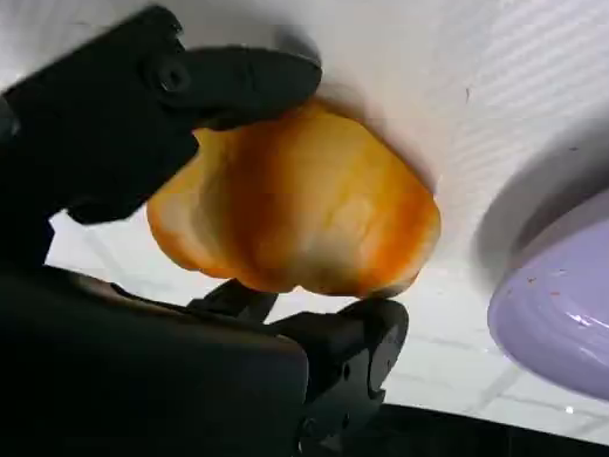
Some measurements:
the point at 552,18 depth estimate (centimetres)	10.4
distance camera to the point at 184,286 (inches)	11.9
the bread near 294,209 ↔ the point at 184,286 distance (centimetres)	20.5
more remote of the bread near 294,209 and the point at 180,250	point at 180,250
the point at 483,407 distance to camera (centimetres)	37.9
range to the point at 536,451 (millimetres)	688
